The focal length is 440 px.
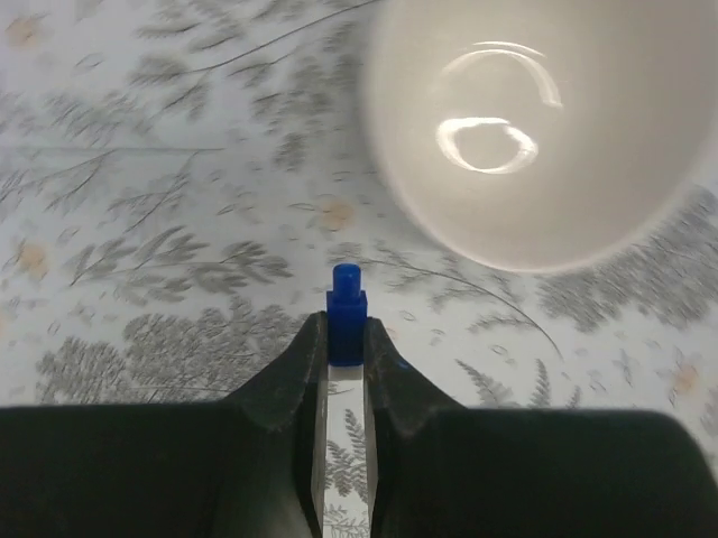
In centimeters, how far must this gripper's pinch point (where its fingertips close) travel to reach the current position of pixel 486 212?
7.1

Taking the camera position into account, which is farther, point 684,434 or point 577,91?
point 577,91

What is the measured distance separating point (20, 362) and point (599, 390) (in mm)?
297

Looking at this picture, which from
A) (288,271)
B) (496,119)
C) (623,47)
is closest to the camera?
(623,47)

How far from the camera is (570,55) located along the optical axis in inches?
6.64

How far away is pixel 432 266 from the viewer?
8.30 inches

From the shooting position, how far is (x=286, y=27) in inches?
7.22

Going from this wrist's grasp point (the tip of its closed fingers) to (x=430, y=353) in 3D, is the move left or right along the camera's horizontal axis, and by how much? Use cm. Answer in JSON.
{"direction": "right", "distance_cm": 4.2}

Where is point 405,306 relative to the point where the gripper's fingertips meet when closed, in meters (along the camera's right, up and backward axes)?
(0.028, 0.002, -0.066)

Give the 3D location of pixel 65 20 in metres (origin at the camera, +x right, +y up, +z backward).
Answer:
(-0.118, 0.105, -0.180)

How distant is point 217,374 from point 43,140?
0.133 metres

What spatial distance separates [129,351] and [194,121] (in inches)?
4.57

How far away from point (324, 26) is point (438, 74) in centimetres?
5.5

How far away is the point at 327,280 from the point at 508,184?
0.092 metres

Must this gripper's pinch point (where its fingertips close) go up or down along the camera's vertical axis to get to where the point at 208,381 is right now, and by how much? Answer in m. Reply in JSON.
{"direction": "down", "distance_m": 0.037}

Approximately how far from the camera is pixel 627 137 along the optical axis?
6.38 inches

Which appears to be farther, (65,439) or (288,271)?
(288,271)

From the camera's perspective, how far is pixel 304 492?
70 millimetres

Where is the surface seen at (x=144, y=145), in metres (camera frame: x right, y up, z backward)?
(-0.091, 0.057, -0.193)

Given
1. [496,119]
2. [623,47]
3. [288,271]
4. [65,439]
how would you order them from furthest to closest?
[288,271]
[496,119]
[623,47]
[65,439]

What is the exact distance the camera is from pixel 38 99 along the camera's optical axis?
0.615ft

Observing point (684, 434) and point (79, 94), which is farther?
point (79, 94)

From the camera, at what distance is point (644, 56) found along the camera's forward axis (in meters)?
0.153

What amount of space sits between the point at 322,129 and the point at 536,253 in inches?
4.12

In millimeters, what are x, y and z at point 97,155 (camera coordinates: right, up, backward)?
(-113, 52, -194)

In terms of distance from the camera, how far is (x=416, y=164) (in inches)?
6.25

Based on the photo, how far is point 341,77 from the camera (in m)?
0.189
